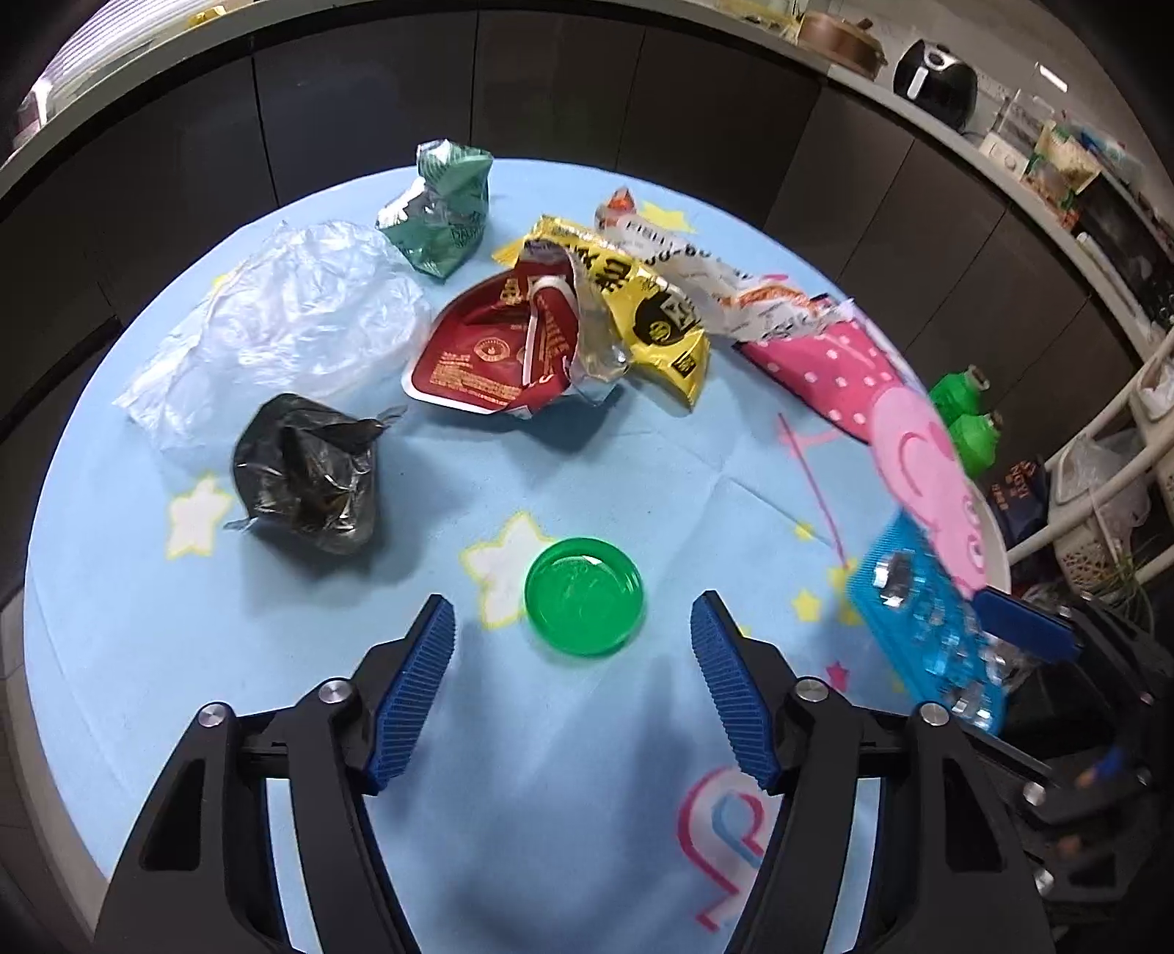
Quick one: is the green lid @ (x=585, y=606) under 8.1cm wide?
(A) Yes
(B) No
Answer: A
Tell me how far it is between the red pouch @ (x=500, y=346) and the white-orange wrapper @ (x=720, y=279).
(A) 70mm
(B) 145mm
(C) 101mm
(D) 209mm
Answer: C
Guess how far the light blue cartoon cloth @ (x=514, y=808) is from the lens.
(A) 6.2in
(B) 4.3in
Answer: B
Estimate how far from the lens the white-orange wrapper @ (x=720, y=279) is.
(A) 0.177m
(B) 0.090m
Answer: A
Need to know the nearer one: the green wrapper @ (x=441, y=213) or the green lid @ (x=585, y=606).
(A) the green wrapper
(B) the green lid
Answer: B
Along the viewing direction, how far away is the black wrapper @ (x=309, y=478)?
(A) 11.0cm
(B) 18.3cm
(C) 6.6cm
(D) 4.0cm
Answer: A
